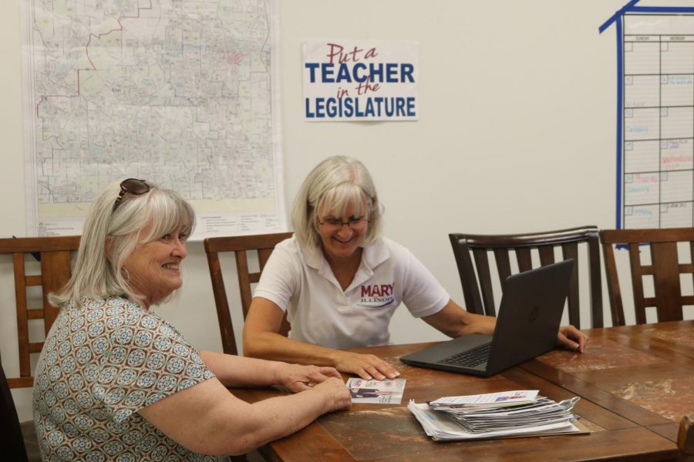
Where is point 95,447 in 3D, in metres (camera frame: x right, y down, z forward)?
(-0.46, 0.40, 1.44)

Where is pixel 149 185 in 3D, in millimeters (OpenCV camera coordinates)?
(-396, -90, 1562)

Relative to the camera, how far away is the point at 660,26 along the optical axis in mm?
3422

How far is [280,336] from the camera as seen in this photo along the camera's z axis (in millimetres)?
2076

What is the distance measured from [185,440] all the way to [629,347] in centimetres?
129

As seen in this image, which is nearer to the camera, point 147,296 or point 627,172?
point 147,296

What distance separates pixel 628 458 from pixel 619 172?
228 centimetres

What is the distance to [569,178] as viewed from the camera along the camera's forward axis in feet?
11.0

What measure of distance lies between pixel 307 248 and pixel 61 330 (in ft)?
3.09

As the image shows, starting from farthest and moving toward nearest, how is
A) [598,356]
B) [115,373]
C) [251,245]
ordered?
[251,245]
[598,356]
[115,373]

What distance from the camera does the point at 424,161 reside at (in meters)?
3.15

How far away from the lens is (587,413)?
1.57 metres

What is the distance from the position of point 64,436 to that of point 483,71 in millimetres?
2302

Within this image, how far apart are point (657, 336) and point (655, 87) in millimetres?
1583

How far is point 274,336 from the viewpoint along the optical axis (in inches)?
81.7

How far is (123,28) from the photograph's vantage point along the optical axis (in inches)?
108

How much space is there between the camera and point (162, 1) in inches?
109

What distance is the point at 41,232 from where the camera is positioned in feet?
8.90

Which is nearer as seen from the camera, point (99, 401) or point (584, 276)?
point (99, 401)

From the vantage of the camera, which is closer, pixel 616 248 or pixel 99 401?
pixel 99 401

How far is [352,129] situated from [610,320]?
151 cm

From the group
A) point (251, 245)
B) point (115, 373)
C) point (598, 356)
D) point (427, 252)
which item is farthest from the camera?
point (427, 252)

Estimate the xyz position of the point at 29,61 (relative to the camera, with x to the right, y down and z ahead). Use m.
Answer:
(-1.08, -0.58, 2.67)
